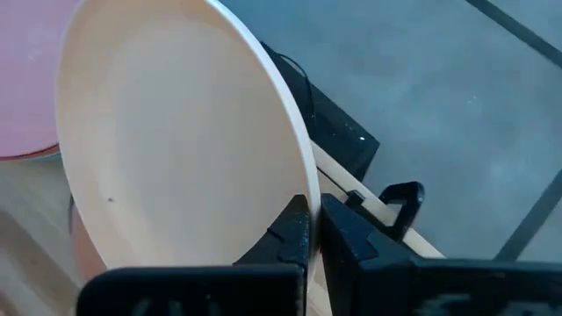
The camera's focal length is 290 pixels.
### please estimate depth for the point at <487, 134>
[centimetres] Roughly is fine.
Around 128 centimetres

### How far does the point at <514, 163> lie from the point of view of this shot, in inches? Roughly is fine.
Around 50 inches

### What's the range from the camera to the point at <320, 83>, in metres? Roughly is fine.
Around 1.32 metres

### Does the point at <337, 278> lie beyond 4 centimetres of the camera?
Yes

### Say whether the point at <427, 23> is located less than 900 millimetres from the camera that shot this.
No

